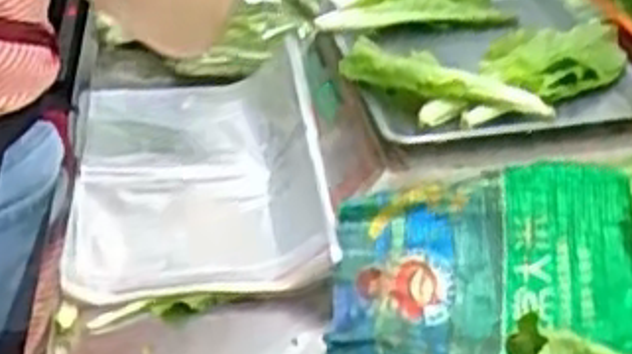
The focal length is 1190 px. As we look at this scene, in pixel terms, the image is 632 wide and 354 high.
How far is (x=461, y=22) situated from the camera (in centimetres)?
109.6

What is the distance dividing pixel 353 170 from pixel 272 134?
6.99 inches

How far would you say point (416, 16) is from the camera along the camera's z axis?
1086mm

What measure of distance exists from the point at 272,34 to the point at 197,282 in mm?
373

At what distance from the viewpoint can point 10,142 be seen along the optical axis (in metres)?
1.051

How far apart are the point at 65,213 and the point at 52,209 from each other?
22mm

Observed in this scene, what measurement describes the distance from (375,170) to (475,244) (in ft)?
0.357

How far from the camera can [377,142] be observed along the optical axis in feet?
3.267

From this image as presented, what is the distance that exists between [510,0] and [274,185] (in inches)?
11.79

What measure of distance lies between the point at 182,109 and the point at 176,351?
0.367 m

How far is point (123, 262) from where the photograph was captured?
1069 mm

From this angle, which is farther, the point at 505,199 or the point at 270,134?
the point at 270,134

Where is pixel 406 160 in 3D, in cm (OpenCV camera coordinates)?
(7.4, -1.4, 97.8)

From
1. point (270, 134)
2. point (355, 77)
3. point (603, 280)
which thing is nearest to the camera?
point (603, 280)

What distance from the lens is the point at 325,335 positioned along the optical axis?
916 millimetres

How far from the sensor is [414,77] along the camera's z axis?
0.994 m

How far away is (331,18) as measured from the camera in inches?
43.94

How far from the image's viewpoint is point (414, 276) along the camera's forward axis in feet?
3.081

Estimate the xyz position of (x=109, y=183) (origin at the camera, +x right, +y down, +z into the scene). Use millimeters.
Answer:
(-190, 6, 1091)

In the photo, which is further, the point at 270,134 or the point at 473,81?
the point at 270,134

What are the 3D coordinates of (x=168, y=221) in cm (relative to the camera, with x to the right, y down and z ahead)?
(-13.4, 4.0, 108.0)

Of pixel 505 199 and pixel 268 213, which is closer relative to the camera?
pixel 505 199

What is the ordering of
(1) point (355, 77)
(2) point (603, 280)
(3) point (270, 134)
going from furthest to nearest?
(3) point (270, 134)
(1) point (355, 77)
(2) point (603, 280)
